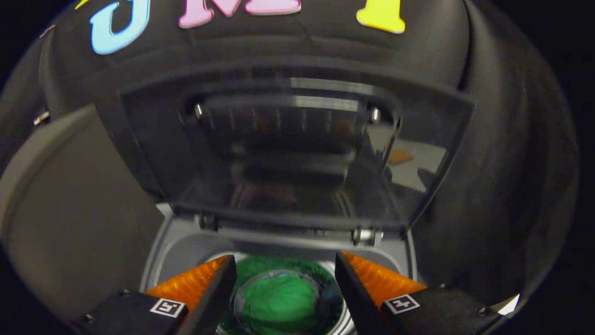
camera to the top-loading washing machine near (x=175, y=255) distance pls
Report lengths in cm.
23.2 centimetres.

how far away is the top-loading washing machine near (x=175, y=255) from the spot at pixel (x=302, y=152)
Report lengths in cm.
24.6 centimetres.

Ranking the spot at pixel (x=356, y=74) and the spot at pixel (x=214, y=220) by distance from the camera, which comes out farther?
The spot at pixel (x=214, y=220).

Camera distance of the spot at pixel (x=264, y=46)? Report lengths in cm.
12.8 centimetres.

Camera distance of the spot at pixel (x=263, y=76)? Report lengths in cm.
14.2 centimetres.

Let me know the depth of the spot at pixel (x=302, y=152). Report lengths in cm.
18.6 centimetres.

